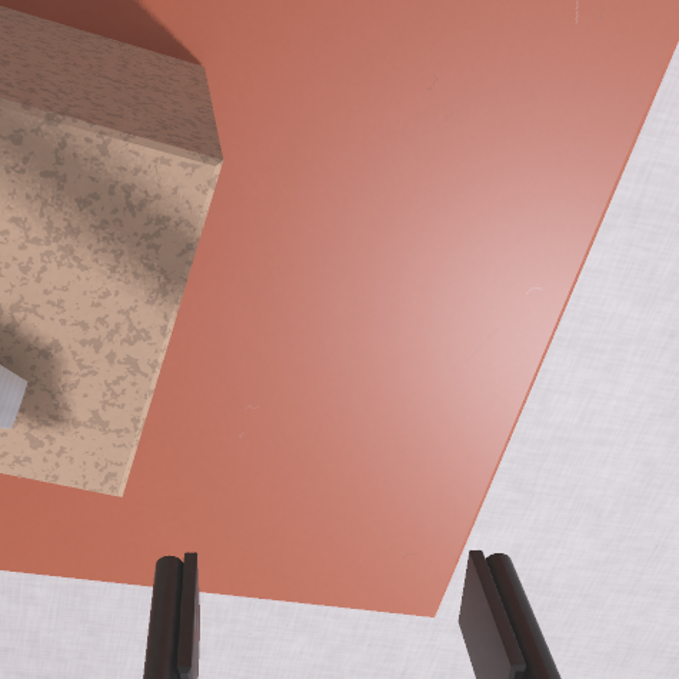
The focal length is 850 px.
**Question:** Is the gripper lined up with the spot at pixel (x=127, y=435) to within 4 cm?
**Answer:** yes

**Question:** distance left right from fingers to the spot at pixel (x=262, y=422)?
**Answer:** 0.5 cm left

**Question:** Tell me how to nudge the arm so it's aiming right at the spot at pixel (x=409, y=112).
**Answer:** 2.3 cm right; 3.8 cm up

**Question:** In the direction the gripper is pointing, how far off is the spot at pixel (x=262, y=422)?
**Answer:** 9.0 cm

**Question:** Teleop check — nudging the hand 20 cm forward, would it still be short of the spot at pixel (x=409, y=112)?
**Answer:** no

